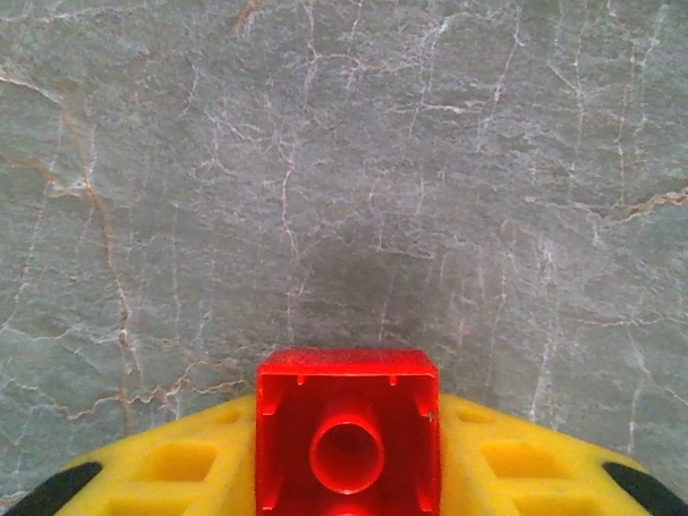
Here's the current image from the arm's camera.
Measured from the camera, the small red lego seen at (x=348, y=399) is 3.1 inches away.
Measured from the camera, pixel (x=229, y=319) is 4.0 inches away.
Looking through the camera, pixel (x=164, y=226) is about 4.0 inches away.
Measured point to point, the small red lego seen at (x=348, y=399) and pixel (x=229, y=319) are 1.4 inches apart.
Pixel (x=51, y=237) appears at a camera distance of 4.1 inches.
